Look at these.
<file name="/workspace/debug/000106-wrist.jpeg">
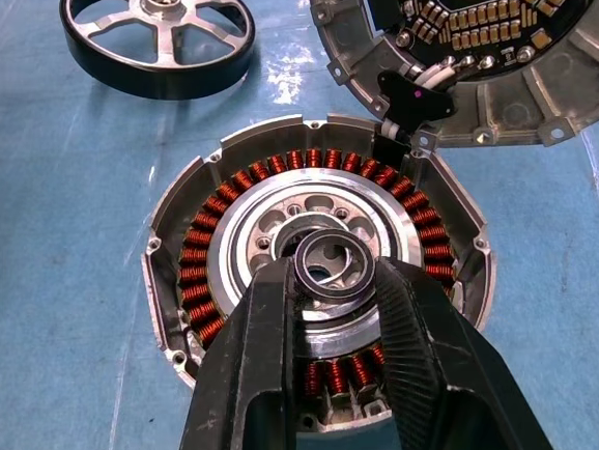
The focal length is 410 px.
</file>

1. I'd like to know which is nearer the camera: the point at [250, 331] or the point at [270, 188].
the point at [250, 331]
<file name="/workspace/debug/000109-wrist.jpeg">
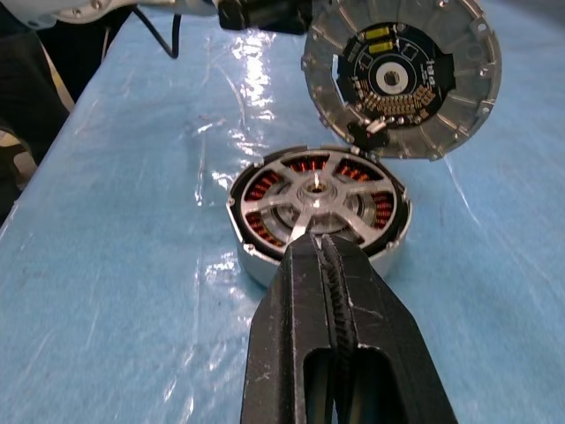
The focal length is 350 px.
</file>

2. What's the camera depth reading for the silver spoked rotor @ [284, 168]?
0.193 meters
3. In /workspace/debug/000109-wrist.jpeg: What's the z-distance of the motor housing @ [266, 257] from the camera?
0.158 meters
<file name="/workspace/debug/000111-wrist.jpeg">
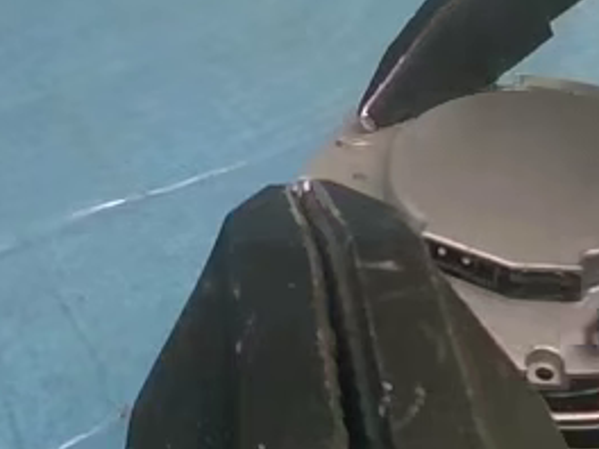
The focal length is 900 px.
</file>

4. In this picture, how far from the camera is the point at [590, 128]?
0.188 meters
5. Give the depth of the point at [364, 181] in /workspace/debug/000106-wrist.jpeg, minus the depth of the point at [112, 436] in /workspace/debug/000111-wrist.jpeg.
-0.064 meters
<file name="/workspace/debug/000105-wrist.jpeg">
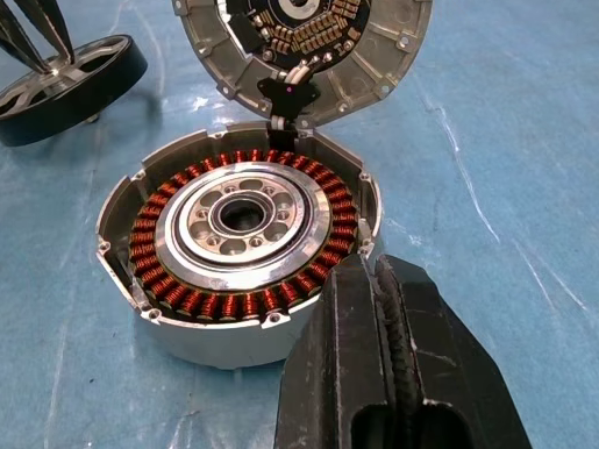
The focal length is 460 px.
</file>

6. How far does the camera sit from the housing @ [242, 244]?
0.151 meters
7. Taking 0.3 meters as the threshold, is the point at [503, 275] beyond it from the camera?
no
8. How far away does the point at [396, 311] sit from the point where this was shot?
0.074 meters
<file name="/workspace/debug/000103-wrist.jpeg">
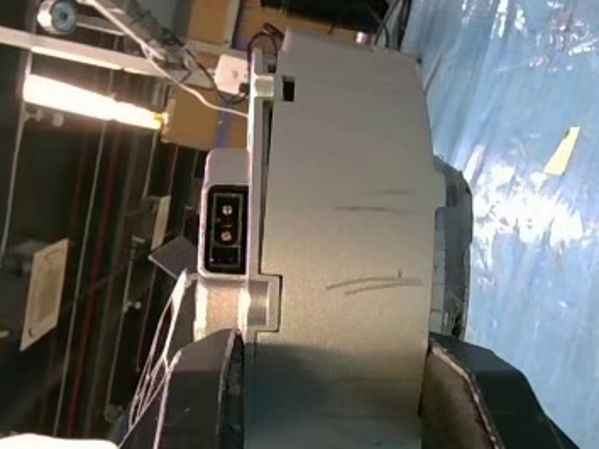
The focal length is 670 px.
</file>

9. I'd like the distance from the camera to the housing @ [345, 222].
0.095 meters
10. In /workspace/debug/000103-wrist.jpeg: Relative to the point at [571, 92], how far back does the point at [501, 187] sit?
0.066 meters
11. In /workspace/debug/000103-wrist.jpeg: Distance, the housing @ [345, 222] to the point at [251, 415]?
0.031 meters
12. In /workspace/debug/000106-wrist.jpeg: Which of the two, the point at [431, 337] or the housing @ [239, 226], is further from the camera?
the housing @ [239, 226]
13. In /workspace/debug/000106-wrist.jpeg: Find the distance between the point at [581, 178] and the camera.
0.156 meters
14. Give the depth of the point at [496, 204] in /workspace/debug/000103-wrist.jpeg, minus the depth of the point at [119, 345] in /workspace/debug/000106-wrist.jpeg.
0.299 meters
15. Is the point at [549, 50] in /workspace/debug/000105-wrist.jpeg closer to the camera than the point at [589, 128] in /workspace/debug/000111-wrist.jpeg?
no
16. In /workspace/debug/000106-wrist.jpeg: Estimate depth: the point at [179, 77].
0.172 meters
